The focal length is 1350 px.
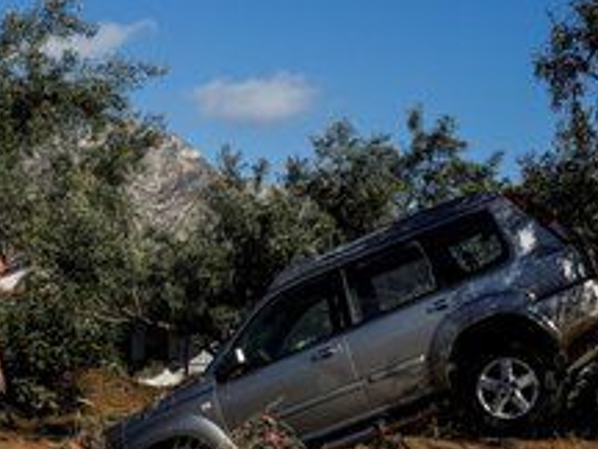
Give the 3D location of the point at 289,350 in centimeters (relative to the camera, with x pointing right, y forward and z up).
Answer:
(-8, 1099, -103)

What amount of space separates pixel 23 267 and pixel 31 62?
115 inches

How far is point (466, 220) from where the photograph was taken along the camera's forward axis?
10.8m

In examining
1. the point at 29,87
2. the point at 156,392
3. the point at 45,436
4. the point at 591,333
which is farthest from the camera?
the point at 156,392

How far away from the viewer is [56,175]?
57.4 ft

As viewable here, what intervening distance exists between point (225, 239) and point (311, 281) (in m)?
15.1

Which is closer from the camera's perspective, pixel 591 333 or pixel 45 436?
pixel 591 333

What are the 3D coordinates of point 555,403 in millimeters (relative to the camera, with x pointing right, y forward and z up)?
(1989, 10437, -1386)

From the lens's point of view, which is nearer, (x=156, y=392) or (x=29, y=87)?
(x=29, y=87)

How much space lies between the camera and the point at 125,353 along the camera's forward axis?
32.8 meters

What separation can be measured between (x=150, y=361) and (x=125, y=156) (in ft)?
46.8

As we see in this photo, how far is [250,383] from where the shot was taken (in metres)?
11.0

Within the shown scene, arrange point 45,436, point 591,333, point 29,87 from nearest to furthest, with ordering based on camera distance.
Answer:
point 591,333 < point 29,87 < point 45,436

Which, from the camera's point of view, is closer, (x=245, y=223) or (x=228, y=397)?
(x=228, y=397)

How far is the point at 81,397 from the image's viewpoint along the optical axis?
26815mm

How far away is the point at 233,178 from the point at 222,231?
1.05m

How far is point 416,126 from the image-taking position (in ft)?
81.7

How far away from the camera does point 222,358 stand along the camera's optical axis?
36.4 feet

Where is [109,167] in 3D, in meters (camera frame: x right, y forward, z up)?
(-2.80, 19.95, 0.84)

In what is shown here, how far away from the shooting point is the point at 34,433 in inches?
853

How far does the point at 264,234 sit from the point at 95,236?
396 cm

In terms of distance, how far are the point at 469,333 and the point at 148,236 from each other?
58.0ft

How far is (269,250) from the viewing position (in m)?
25.1
